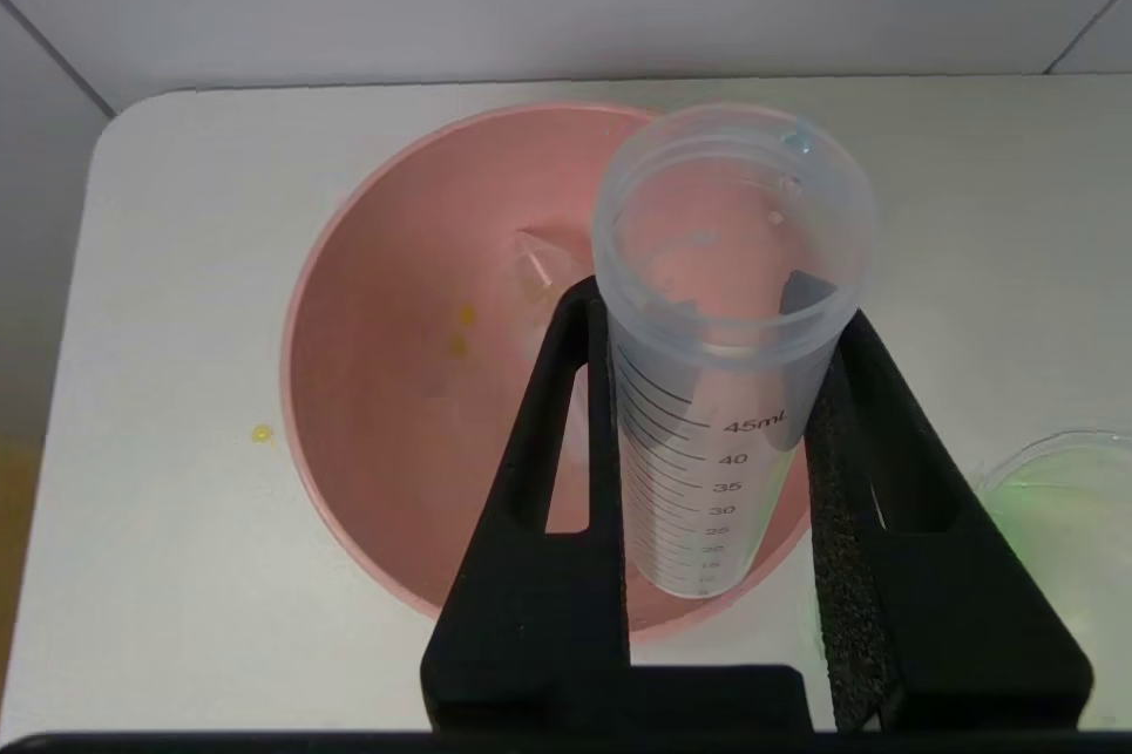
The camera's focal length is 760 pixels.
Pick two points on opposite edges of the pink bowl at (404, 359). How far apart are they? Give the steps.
Physical size ≈ 12.6 cm
Edge pixels: (331, 528), (520, 107)
Size in pixels = √((520 − 331)² + (528 − 107)²) = 461 px
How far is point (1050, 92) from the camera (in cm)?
34.4
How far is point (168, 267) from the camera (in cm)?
28.4
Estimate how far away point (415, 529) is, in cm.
21.5
